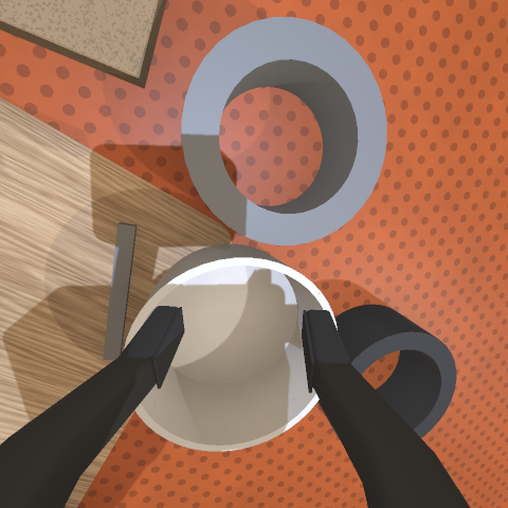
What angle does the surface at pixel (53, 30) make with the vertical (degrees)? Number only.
90

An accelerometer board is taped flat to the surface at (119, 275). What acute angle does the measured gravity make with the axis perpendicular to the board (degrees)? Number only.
0

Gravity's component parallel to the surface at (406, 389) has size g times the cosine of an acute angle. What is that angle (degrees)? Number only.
0

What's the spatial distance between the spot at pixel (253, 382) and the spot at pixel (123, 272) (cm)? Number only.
12.5

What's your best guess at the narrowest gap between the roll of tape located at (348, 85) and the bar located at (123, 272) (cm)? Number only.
4.5

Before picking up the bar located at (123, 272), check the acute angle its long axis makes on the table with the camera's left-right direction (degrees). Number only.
79

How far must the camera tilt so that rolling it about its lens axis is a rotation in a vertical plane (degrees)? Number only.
72

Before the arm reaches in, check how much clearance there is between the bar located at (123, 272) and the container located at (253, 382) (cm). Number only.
1.3

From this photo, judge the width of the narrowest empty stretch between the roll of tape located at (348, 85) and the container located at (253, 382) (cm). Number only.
0.8

